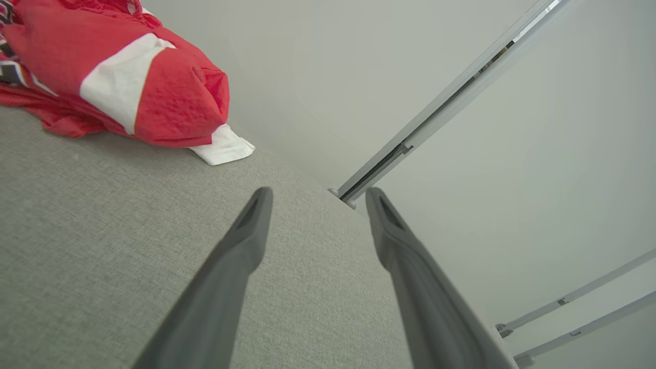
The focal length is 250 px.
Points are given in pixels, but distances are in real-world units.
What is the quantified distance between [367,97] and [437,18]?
241mm

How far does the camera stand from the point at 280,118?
2.291 feet

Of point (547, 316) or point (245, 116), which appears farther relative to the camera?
point (547, 316)

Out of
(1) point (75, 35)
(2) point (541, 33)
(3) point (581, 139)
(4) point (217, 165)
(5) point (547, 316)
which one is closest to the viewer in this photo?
(1) point (75, 35)

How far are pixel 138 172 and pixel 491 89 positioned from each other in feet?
2.58

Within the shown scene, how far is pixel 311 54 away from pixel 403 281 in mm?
647

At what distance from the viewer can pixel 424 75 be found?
63.7cm

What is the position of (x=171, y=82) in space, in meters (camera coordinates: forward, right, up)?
(0.201, -0.126, 0.078)

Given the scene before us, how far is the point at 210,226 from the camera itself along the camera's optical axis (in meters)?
0.24

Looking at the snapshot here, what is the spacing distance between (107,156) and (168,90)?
0.08 m

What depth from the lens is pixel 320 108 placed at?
0.68m

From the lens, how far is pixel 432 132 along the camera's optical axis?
716 millimetres

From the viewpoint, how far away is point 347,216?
0.45m

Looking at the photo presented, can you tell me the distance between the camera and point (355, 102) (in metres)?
0.67

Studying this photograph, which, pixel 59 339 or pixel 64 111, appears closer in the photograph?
pixel 59 339

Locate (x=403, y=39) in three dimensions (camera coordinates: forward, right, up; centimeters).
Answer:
(59.8, 19.1, 33.7)

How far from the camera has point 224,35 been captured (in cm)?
59.8

